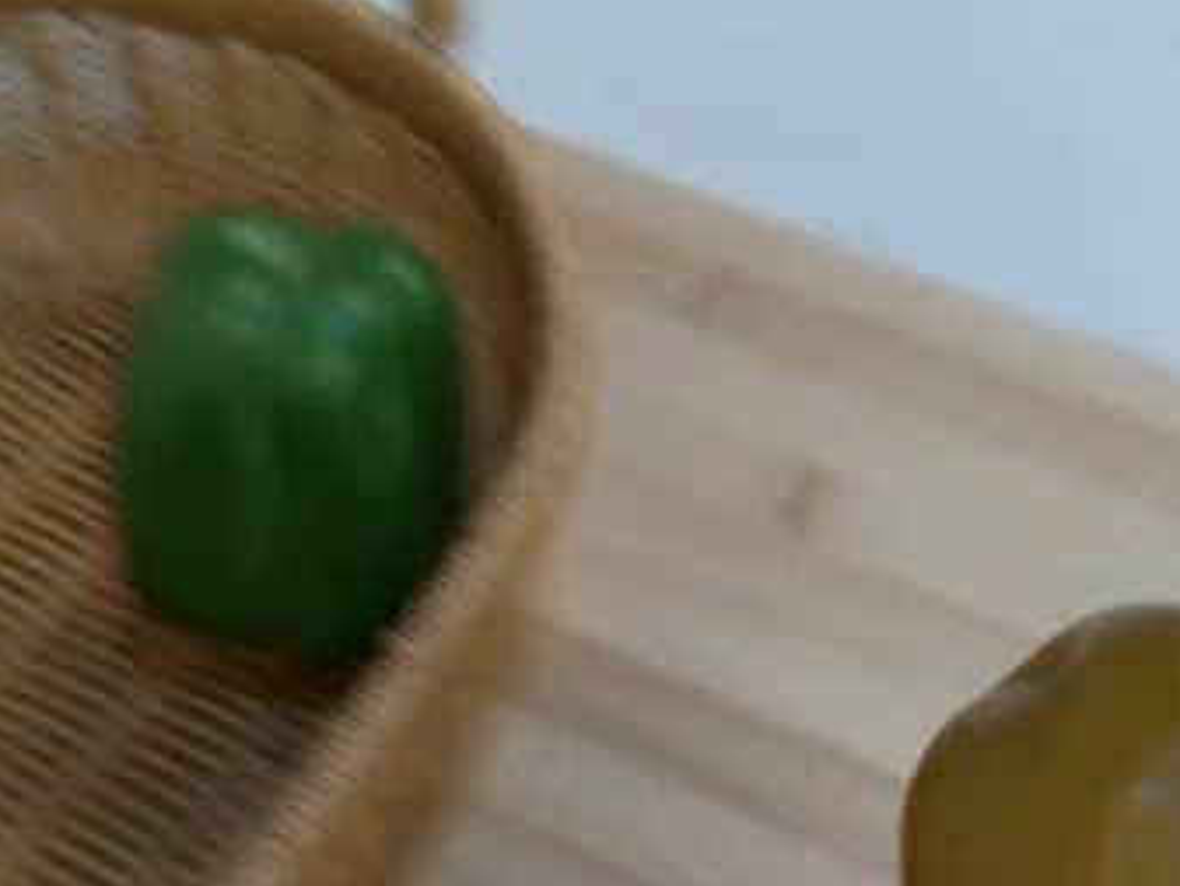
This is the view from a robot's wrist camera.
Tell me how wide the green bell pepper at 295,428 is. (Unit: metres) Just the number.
0.068
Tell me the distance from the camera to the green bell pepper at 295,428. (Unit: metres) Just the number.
0.423
